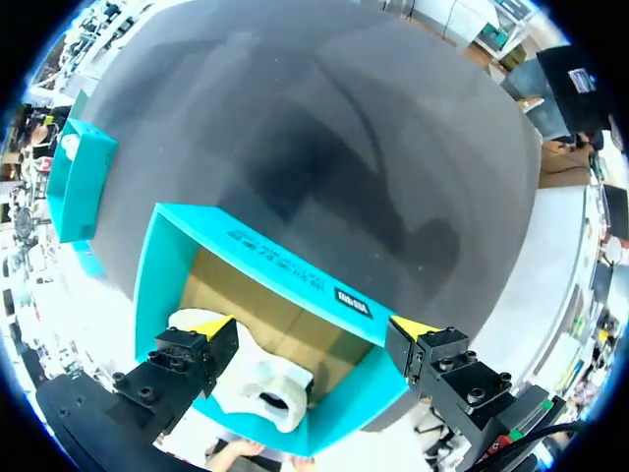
What's the range from the camera to pixel (228,375)?
A. 27 cm
B. 9 cm
C. 13 cm
D. 18 cm
A.

Depth of pixel (214,134) from the viewer?
A. 15 cm
B. 31 cm
C. 65 cm
D. 7 cm
B.

In this picture, how far from the camera is pixel (219,191)?
A. 32 cm
B. 59 cm
C. 107 cm
D. 18 cm
A.

So how far away from us is pixel (150,149) in this picture?
A. 32 cm
B. 18 cm
A.

Check whether the distance from the camera to pixel (176,137) is below 50 cm.
A. No
B. Yes
B.

distance camera pixel (219,82)
A. 30 cm
B. 13 cm
C. 19 cm
D. 8 cm
A.

Estimate the camera's range to pixel (281,82).
A. 30 cm
B. 20 cm
A.

